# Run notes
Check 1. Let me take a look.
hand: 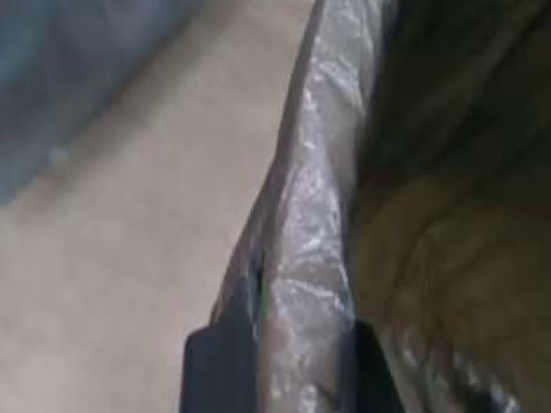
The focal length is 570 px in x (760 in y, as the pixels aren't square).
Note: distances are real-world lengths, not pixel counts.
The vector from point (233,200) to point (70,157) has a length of 231 millimeters.
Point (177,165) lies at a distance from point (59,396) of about 347 millimeters.
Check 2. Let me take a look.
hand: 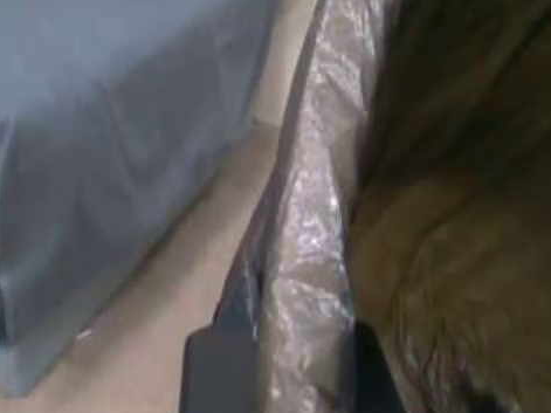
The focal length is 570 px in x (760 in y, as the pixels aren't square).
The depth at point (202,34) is 835 millimeters.
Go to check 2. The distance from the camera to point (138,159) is 705 millimeters.
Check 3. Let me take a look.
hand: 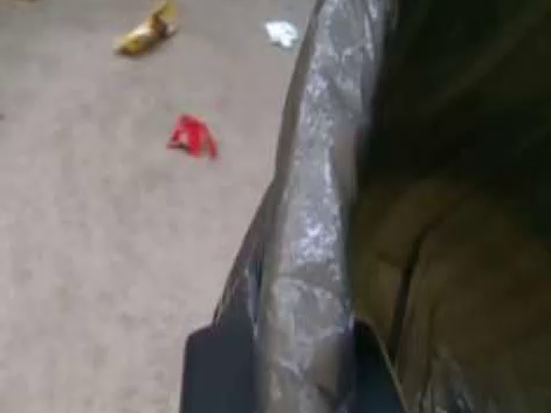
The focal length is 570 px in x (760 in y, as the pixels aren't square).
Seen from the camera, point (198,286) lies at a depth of 747 millimeters.
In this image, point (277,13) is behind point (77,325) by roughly 802 millimeters.
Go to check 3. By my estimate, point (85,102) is 1025 millimeters from the camera.
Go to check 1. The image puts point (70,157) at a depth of 793 millimeters.
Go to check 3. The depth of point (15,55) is 1102 millimeters.
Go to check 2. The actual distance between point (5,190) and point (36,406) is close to 254 millimeters.
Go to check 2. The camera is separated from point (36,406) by 663 millimeters.
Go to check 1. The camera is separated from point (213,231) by 760 millimeters.
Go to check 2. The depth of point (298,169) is 120 millimeters.
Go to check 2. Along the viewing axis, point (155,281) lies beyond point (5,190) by 367 millimeters.
